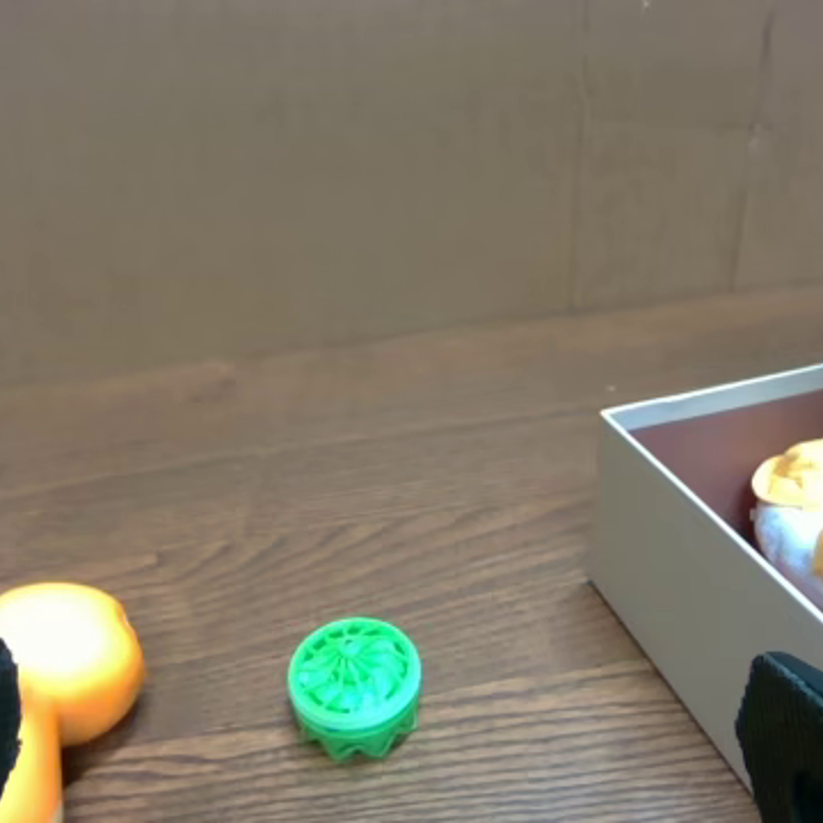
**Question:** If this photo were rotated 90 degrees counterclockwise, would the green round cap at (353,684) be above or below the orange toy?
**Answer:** above

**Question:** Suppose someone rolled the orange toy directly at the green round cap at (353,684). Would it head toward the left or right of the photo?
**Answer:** right

